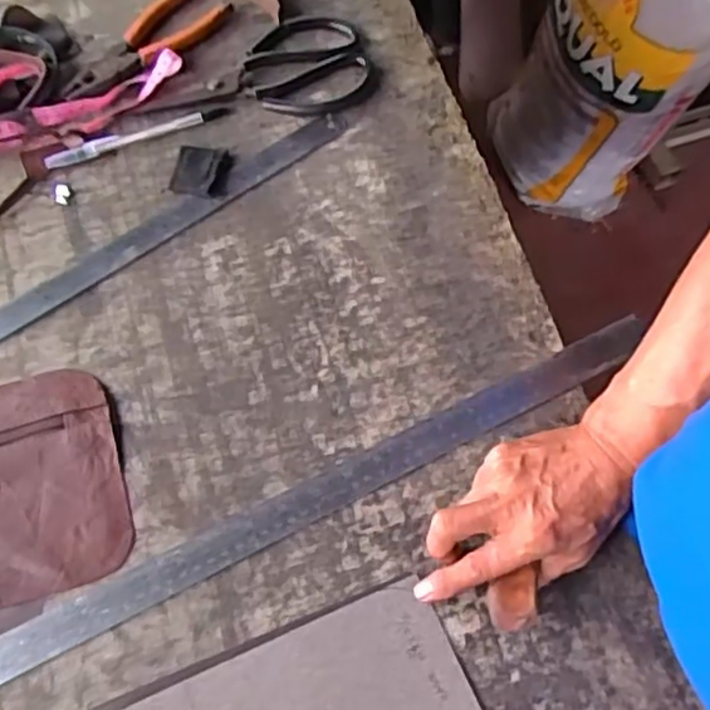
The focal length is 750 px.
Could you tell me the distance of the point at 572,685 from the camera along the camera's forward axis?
466 mm

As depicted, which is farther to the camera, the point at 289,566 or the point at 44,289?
the point at 44,289

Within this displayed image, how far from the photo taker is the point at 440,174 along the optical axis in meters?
0.639

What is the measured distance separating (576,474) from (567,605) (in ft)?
0.311

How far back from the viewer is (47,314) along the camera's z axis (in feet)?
1.896

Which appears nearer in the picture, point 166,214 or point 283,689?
point 283,689

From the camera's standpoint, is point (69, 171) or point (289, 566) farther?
point (69, 171)

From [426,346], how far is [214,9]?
0.384m

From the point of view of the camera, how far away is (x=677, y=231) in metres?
1.593

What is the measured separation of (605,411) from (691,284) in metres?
0.093

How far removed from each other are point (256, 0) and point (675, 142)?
1.311 meters

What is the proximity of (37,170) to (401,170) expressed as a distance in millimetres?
301

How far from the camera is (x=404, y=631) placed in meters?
0.478

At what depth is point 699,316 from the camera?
1.379ft

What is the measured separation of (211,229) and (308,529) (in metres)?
0.259

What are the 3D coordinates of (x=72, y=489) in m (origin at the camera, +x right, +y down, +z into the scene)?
(-0.196, 0.093, 0.518)

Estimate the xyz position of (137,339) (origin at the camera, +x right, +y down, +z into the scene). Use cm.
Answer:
(-16.4, -1.1, 57.1)

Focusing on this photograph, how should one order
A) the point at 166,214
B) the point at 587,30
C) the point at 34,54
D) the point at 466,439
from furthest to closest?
the point at 587,30 → the point at 34,54 → the point at 166,214 → the point at 466,439

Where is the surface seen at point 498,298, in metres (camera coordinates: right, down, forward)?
(0.111, -0.043, 0.585)

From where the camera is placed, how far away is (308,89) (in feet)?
2.194

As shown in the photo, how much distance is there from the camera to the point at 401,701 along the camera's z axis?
0.459m

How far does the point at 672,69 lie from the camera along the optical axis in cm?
122.7

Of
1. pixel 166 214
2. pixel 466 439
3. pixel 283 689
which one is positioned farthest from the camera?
pixel 166 214
